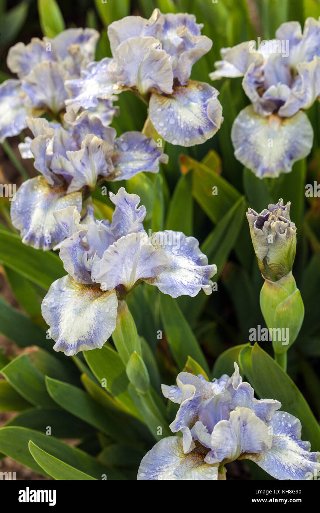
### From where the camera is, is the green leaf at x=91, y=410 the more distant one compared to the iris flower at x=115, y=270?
yes

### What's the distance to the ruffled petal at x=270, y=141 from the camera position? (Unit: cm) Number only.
39.9

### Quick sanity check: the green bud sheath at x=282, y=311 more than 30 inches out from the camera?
no

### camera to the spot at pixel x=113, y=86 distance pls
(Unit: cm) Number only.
37.3

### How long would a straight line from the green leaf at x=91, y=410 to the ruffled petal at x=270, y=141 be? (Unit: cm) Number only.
17.7

